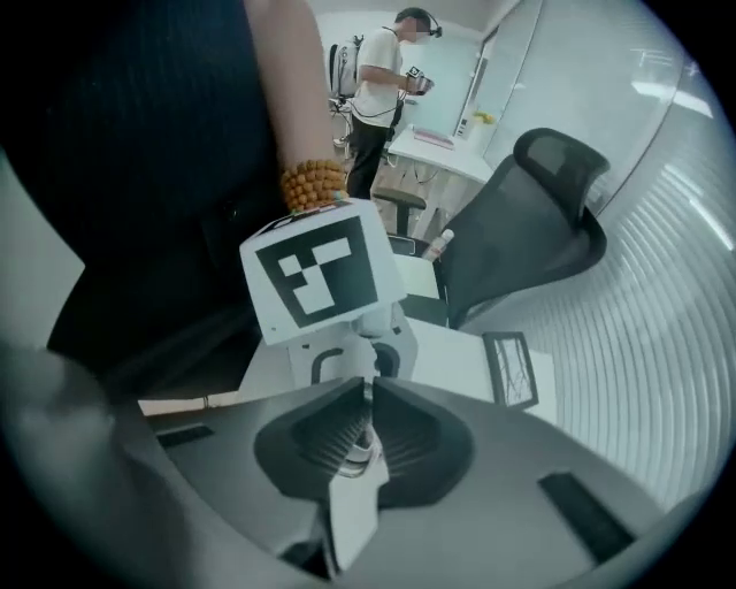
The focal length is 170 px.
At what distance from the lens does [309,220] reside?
0.234 feet

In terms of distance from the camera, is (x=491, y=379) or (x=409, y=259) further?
(x=409, y=259)

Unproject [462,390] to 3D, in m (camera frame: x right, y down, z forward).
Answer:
(0.155, 0.159, 0.243)

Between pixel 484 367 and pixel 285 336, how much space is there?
32.8 cm

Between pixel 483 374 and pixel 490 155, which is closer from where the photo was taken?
pixel 483 374

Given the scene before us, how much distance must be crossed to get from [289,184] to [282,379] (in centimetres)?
24.9

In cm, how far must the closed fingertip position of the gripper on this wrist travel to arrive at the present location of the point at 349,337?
3.8

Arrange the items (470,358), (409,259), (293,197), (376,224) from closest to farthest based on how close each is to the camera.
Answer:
(376,224)
(293,197)
(470,358)
(409,259)

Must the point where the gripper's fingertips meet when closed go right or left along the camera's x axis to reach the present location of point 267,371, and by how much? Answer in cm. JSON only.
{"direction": "left", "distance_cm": 14.5}

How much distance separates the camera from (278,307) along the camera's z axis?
8.6 centimetres

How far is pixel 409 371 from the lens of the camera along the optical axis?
0.17m

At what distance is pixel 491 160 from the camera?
0.81 meters

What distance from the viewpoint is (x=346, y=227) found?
76mm

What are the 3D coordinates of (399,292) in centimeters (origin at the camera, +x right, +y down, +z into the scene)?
(1.9, -0.1, 10.2)

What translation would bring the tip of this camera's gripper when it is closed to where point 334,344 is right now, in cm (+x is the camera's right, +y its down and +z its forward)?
(-2.1, -1.1, 3.1)

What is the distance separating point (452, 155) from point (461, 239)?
1.947 ft

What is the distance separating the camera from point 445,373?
0.26 metres

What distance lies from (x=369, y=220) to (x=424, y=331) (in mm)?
250

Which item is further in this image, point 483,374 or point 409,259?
point 409,259

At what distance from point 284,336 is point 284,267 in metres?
0.04

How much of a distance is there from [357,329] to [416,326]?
202 mm

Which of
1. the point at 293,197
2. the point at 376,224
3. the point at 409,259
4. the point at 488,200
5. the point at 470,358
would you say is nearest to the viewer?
the point at 376,224

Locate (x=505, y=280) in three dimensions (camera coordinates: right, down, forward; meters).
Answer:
(0.372, -0.037, 0.398)

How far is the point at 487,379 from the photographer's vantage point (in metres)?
0.26

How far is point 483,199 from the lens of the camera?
1.725 ft

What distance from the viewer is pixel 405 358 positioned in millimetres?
160

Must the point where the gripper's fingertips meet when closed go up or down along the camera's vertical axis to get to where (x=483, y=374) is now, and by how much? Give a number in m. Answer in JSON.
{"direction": "down", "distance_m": 0.090}
